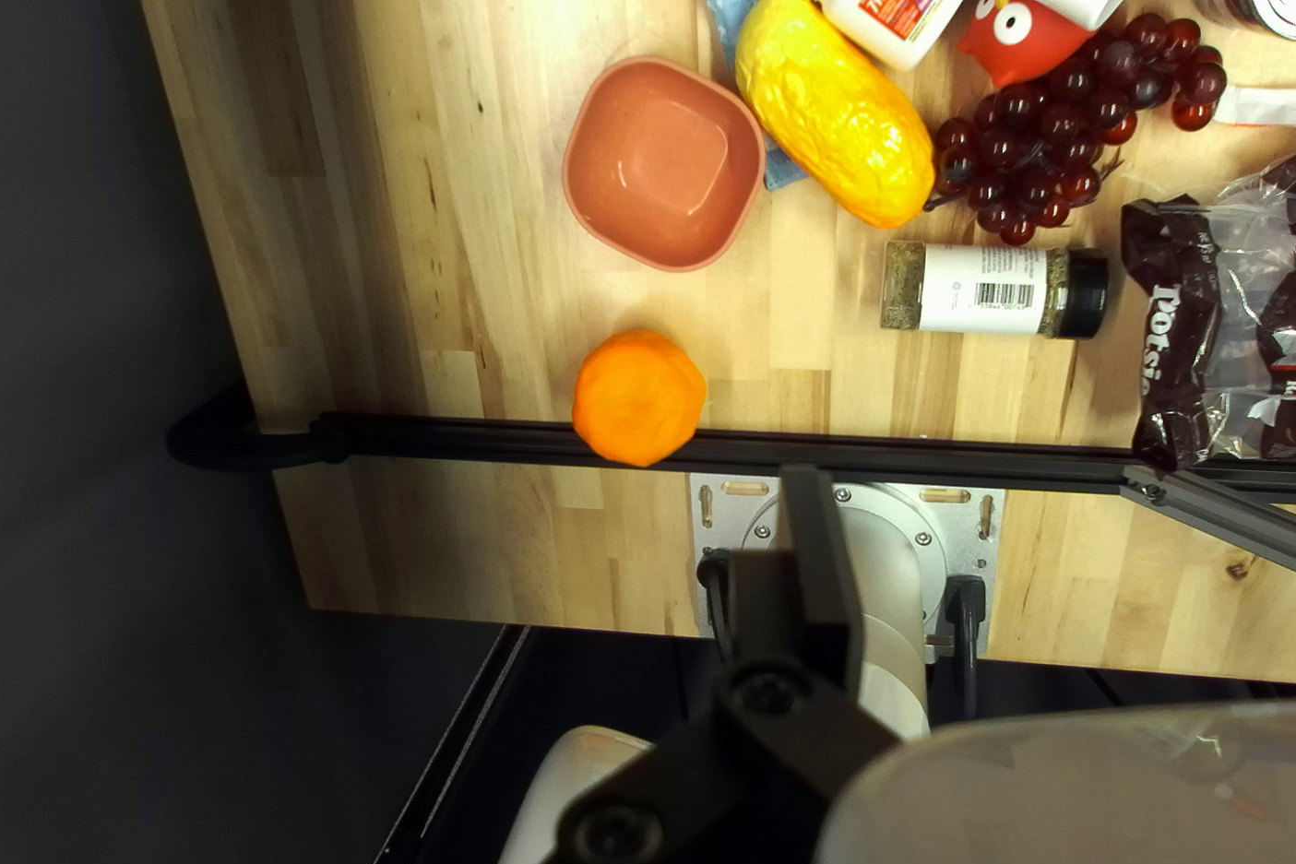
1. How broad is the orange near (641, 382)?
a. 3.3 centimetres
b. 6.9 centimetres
b
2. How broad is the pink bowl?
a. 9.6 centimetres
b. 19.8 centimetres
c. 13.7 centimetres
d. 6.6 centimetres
a
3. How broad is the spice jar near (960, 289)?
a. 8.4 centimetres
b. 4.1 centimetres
b
